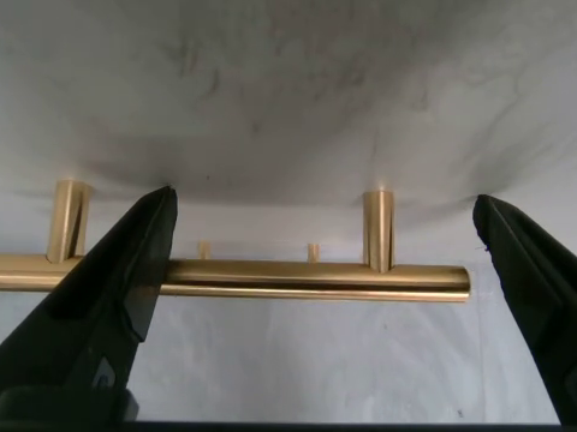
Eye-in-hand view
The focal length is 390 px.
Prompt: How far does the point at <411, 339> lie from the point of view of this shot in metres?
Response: 0.494 m

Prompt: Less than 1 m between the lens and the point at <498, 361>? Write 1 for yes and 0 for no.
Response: 1

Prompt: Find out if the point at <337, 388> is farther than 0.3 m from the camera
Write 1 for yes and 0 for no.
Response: 1

